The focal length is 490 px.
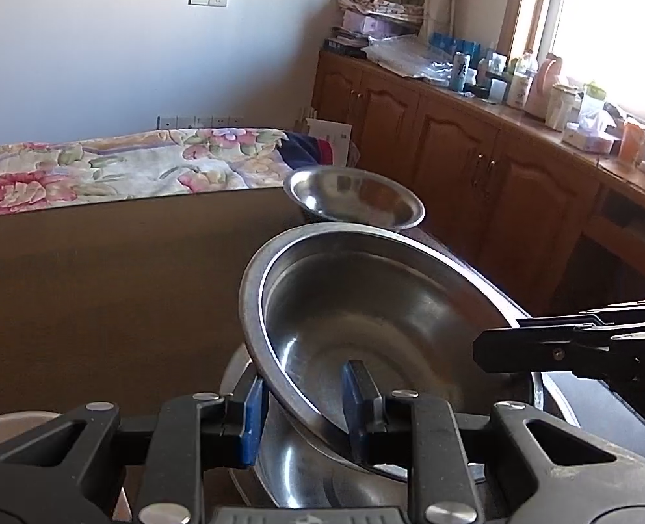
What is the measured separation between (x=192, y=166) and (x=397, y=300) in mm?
1093

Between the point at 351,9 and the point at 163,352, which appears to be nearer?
the point at 163,352

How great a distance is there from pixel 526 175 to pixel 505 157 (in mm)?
98

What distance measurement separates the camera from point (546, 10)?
5.354 ft

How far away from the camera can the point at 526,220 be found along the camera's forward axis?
1337 millimetres

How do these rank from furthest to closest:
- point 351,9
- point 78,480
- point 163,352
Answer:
1. point 351,9
2. point 163,352
3. point 78,480

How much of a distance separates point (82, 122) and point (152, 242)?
1794mm

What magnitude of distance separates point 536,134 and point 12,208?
1364 millimetres

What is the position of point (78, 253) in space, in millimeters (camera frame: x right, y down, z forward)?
(-196, -7, 355)

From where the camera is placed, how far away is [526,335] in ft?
0.605

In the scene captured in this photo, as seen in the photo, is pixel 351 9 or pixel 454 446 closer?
pixel 454 446

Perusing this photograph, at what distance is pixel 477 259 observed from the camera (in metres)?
1.535

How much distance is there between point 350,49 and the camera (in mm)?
2006

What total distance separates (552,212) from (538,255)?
13.5 centimetres

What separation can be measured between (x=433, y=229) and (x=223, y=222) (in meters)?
1.359

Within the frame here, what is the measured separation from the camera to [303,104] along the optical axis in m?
2.312

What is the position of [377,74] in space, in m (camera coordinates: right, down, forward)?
(0.225, -0.758, 1.850)

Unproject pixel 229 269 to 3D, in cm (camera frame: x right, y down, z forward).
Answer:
(-7.3, 0.6, 37.6)

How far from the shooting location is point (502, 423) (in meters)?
0.089

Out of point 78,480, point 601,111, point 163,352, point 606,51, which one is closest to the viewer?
point 78,480

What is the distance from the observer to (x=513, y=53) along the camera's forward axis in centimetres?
172.2

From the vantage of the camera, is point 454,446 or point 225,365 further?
point 225,365

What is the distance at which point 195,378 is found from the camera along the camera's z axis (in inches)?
10.72
